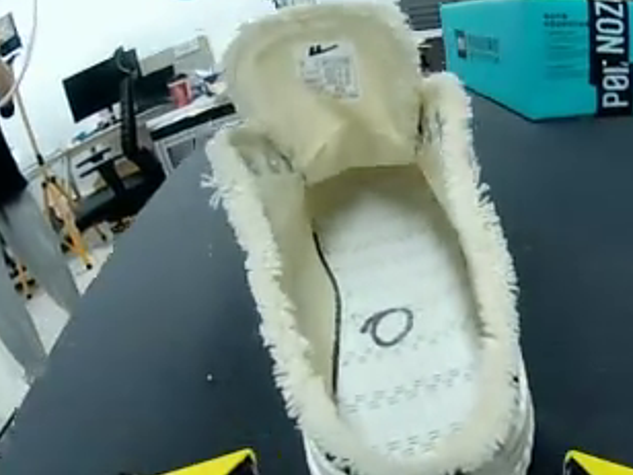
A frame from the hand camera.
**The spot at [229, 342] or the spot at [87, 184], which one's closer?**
The spot at [229, 342].

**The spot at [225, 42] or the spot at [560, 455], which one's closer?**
The spot at [560, 455].

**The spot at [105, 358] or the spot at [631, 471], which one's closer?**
The spot at [631, 471].

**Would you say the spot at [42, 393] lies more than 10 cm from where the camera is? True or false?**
True.

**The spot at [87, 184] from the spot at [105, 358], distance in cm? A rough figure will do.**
277 cm.

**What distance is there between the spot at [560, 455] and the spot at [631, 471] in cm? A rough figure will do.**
6 cm.

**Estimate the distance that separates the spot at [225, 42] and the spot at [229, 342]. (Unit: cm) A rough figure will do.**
341 cm.

